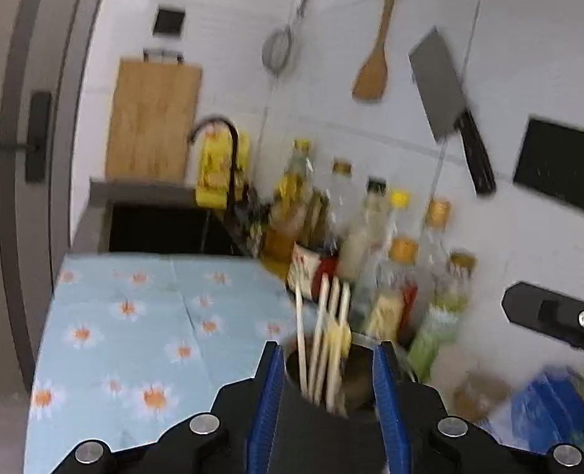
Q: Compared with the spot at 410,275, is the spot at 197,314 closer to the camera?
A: Nope.
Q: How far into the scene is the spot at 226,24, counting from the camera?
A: Around 1052 millimeters.
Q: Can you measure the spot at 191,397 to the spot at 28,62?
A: Around 1088 millimeters.
